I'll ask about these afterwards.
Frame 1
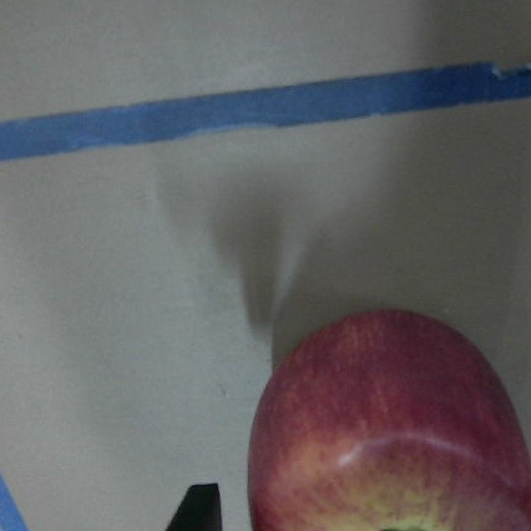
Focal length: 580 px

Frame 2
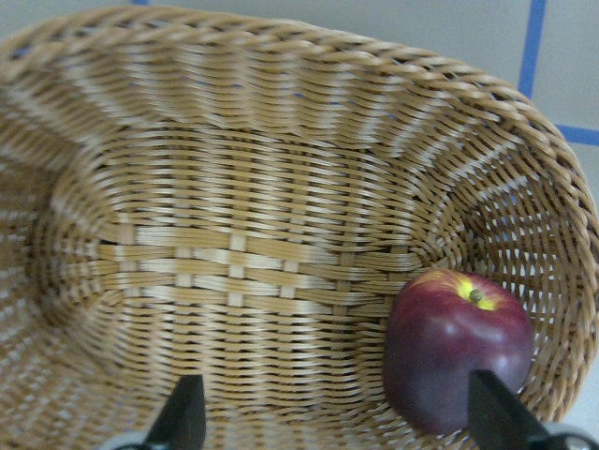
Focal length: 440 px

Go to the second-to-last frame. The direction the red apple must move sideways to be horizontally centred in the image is left.
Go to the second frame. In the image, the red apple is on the right.
